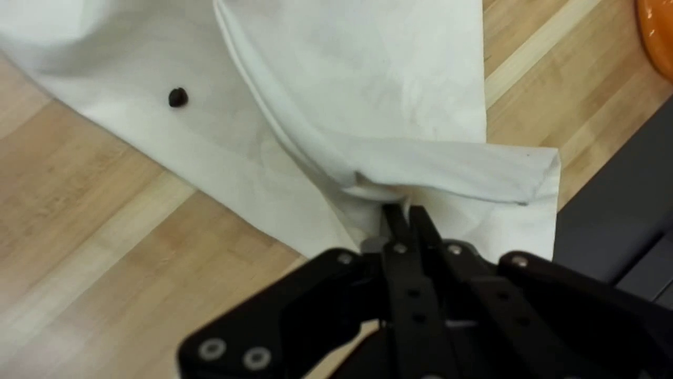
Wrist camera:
Can you estimate how far pixel x=628, y=112 is from pixel x=635, y=257 (meters)? Answer: About 2.293 metres, straight-line.
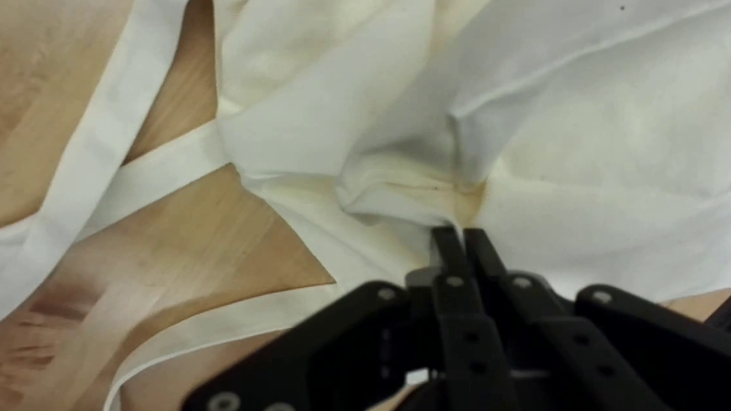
Can you estimate how far pixel x=223, y=390 is from pixel x=22, y=211 (meters)? Answer: About 0.216 metres, straight-line.
